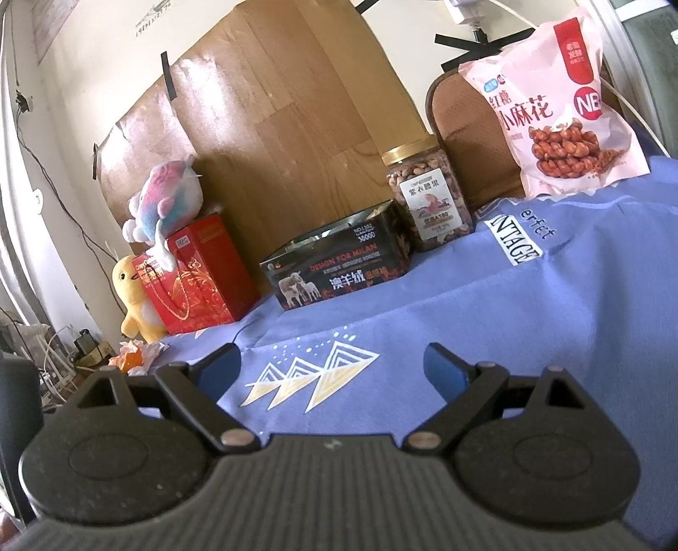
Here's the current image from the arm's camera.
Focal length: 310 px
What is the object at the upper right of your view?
A pink snack bag
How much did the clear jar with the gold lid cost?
I can't tell its price from here.
Find the depth of the point at x=296, y=126. A rough figure will do. Reply in plain English.
The estimated depth of the point at x=296, y=126 from the camera is 501 millimetres.
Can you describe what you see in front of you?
I see a bed or similar surface covered with a blue patterned cloth, holding a black box, a clear jar with a gold lid, a pink snack bag, a red gift bag or box and some plush toys. Brown paneling or sheeting is taped to the wall behind them. My black gripper is at the bottom of the view.
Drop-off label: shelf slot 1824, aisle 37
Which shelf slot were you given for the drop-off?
The shelf slot I was given is 1824.
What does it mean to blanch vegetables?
Boil briefly, then cool in ice water
